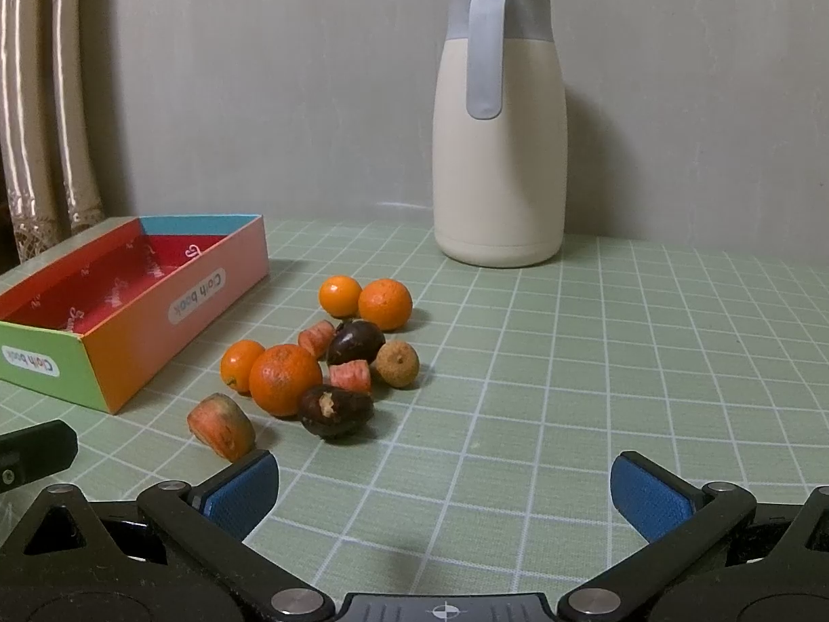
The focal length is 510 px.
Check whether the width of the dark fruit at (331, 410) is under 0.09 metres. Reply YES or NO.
YES.
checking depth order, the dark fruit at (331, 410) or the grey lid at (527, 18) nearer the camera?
The dark fruit.
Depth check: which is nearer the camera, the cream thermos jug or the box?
The cream thermos jug.
